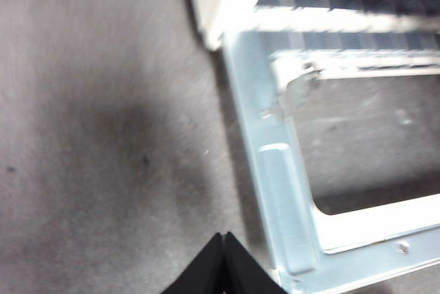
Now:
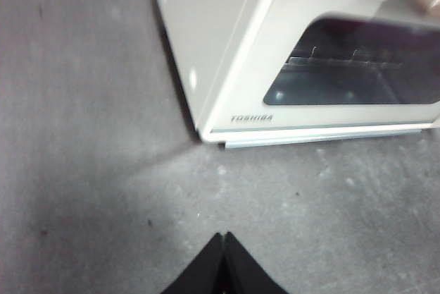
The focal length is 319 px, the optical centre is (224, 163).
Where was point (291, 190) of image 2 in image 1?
[325, 123]
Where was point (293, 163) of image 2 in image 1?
[332, 88]
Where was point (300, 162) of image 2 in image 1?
[341, 86]
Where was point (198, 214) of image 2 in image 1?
[207, 152]
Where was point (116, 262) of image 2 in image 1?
[103, 208]
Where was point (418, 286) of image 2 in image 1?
out of view
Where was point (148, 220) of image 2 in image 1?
[144, 157]
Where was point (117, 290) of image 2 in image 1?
[105, 242]
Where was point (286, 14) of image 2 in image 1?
out of view
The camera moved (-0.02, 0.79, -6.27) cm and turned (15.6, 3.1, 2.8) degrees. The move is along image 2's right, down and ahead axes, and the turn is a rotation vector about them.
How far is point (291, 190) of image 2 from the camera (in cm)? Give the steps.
In image 1: (325, 123)
Lens distortion: small
Without the rotation = (325, 123) rotated by (-15.6, -3.1, -2.8) degrees = (306, 206)
Shift in y = 206 − 190 = 16 px
Pixels from centre = 206 − 163 = 43 px
Depth = (focal length × move down − pixels from centre × move ahead) / shift = (319 × 0.79 − 43 × (-6.27)) / 16 = (252.01 − (-269.61)) / 16 = 521.62 / 16 = 32.6 cm
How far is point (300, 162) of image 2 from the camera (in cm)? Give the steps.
In image 1: (341, 86)
Lens distortion: small
Without the rotation = (341, 86) rotated by (-15.6, -3.1, -2.8) degrees = (317, 170)
Shift in x = 317 − 300 = 17 px
Pixels from centre = 317 − 224 = 93 px
Depth = (focal length × move right − pixels from centre × move ahead) / shift = (319 × (-0.02) − 93 × (-6.27)) / 17 = (-6.38 − (-583.11)) / 17 = 576.73 / 17 = 33.9 cm
